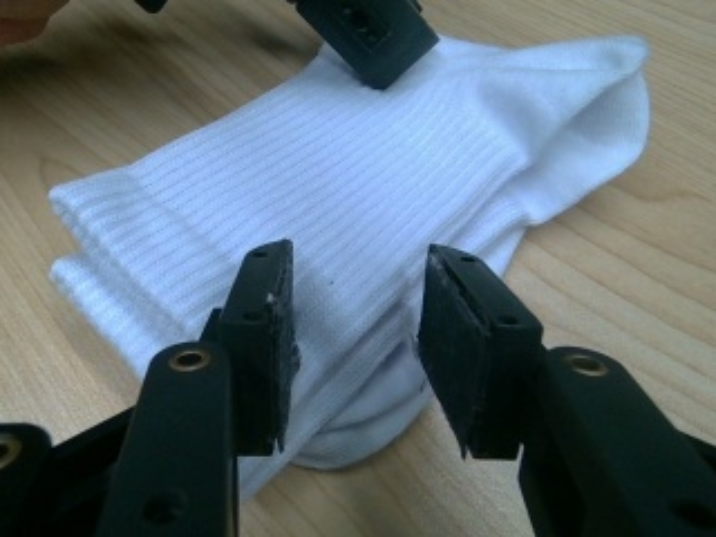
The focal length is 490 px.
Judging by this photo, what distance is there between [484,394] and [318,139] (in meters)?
0.090

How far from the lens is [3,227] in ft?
0.439

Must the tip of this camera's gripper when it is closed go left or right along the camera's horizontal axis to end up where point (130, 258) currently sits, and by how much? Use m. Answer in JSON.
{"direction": "left", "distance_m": 0.046}

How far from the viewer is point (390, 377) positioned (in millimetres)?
99

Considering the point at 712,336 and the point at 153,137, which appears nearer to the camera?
the point at 712,336

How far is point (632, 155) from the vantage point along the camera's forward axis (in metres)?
0.136

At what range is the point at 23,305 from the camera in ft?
0.400

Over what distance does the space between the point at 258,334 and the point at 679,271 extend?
12.1 cm

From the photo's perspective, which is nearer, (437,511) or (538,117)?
(437,511)

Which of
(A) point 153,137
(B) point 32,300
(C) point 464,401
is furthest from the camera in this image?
(A) point 153,137

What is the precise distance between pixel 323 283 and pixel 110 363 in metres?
0.059

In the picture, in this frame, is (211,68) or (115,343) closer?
(115,343)

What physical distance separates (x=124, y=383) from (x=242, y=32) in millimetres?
138

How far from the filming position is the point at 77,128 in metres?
0.154

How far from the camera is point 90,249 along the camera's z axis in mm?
99

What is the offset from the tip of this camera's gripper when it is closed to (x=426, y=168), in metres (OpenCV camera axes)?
(0.018, -0.032, 0.014)

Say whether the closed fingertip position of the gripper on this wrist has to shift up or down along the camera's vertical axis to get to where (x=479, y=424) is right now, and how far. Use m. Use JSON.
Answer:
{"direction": "down", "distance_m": 0.017}

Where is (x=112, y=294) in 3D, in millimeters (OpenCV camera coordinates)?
(-52, 5, 98)

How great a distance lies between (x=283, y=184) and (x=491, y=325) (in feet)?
0.235

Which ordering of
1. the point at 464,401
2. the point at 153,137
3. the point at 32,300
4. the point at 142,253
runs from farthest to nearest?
the point at 153,137 → the point at 32,300 → the point at 142,253 → the point at 464,401

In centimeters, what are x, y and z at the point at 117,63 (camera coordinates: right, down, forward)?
(-8.8, -7.5, 17.1)

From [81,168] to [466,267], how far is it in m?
0.125

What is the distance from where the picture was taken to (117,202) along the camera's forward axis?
4.11 inches

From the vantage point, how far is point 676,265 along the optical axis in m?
0.138

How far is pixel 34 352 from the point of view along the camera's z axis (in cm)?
11.6

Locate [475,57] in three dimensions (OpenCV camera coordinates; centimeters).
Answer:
(3.6, -6.6, 15.4)

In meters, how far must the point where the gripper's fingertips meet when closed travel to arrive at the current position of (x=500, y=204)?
0.052
